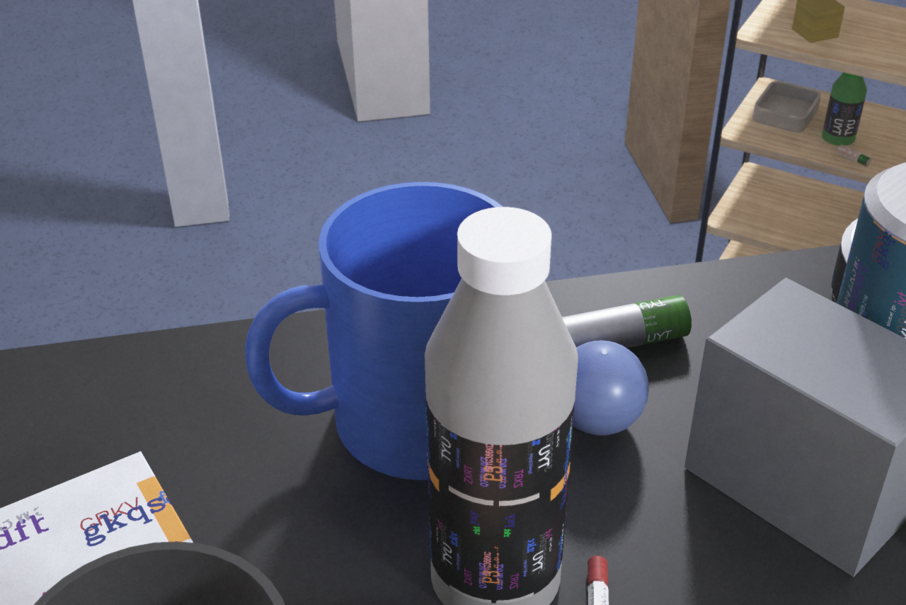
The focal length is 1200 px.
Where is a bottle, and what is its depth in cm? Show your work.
Pixel: (500, 419)
Endpoints: (426, 405), (574, 405)
Size in pixels = 574 − 426 = 148 px
Real size ≈ 5.1 cm
Depth = focal length × real size ÷ size in pixels = 1200 × 5.1 ÷ 148 = 41.4 cm
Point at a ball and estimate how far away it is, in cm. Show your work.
Pixel: (608, 388)
Endpoints: (609, 434), (613, 342)
Size in pixels = √((613 − 609)² + (434 − 342)²) = 92 px
Real size ≈ 4.1 cm
Depth = focal length × real size ÷ size in pixels = 1200 × 4.1 ÷ 92 = 53.5 cm
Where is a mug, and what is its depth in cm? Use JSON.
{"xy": [373, 324], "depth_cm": 48.1}
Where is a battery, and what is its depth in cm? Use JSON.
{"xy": [633, 322], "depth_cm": 58.6}
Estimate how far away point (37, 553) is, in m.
0.467
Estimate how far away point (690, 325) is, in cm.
59.3
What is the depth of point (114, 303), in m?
2.080
